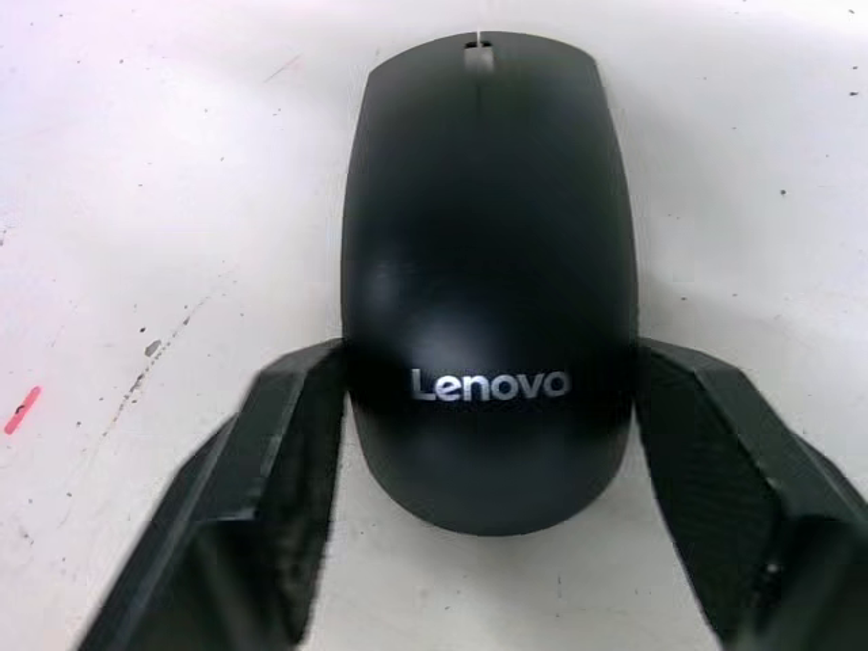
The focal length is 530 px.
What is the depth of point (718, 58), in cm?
12.8
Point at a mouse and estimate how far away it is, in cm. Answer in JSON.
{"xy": [490, 308], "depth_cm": 8.9}
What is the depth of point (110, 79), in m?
0.15
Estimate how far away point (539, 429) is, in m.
0.09
